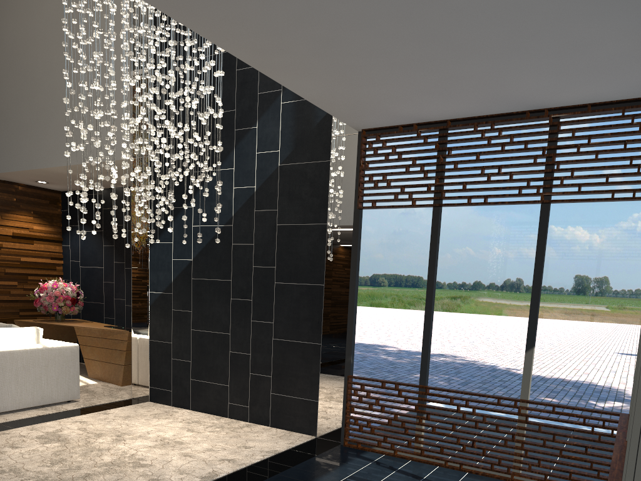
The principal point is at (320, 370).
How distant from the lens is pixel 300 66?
335cm

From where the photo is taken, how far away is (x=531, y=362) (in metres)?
4.15

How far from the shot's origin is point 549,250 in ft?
13.3

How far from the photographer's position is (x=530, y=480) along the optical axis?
13.9 feet

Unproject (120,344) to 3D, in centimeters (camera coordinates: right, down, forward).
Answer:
(-271, -35, 732)

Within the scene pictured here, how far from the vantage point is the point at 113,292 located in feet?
27.8

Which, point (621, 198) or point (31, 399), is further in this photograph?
point (31, 399)

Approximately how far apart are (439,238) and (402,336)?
876 mm

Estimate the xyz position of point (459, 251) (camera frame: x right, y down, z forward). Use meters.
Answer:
(1.13, -0.97, 4.39)

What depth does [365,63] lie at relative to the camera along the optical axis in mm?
3256

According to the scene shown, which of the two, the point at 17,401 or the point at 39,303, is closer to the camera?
the point at 17,401

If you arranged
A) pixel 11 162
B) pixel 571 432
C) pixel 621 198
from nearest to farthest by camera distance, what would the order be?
pixel 621 198, pixel 571 432, pixel 11 162

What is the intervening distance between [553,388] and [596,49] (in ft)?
7.40

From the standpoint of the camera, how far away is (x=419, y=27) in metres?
2.78

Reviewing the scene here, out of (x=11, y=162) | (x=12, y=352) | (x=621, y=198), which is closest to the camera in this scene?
(x=621, y=198)

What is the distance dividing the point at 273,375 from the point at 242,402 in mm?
517

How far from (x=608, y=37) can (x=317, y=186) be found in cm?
268

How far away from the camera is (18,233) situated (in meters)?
8.32

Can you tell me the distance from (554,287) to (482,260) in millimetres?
584

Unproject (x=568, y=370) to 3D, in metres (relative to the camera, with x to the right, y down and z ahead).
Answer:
(1.87, 0.00, 4.07)

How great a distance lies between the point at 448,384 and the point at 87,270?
261 inches

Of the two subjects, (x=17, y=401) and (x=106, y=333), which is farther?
(x=106, y=333)

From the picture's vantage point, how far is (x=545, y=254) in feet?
13.3
